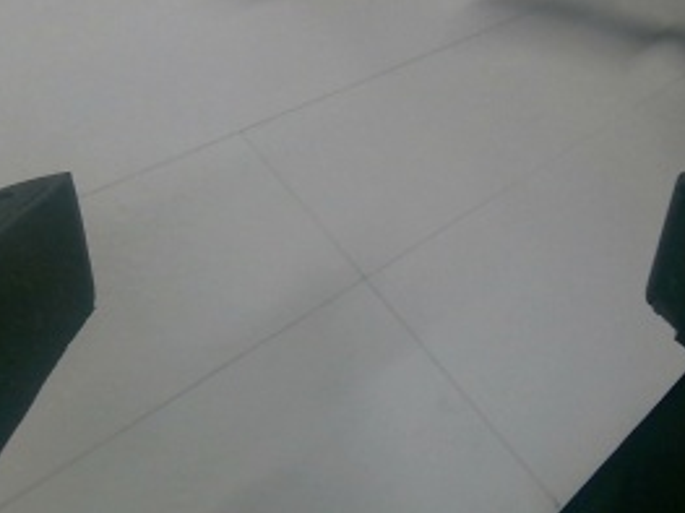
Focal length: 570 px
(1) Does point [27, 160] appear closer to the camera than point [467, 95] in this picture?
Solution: yep
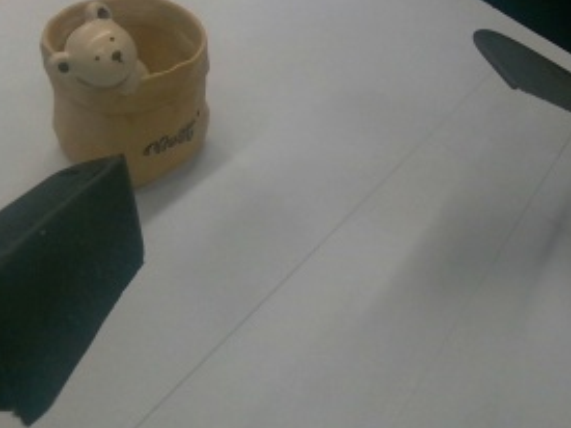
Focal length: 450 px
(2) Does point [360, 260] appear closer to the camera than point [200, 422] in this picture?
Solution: nope
